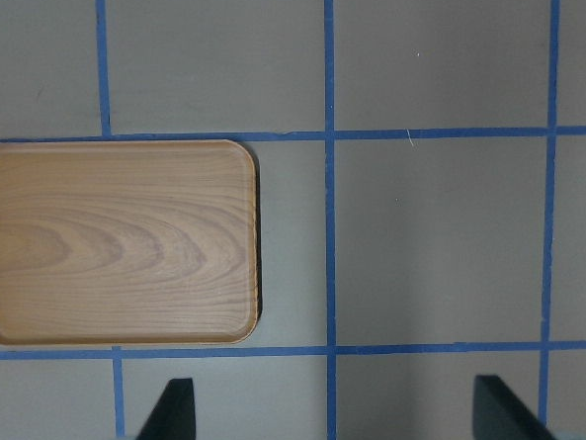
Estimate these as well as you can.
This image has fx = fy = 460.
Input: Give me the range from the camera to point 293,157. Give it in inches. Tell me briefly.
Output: The estimated depth of point 293,157 from the camera is 19.8 inches.
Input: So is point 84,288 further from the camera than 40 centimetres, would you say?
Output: yes
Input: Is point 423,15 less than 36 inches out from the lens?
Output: yes
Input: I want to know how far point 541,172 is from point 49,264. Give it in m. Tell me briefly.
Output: The distance from point 541,172 to point 49,264 is 0.552 metres.
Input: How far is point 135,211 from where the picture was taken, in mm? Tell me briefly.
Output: The depth of point 135,211 is 506 millimetres.
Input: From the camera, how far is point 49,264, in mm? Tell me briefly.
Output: Seen from the camera, point 49,264 lies at a depth of 509 millimetres.
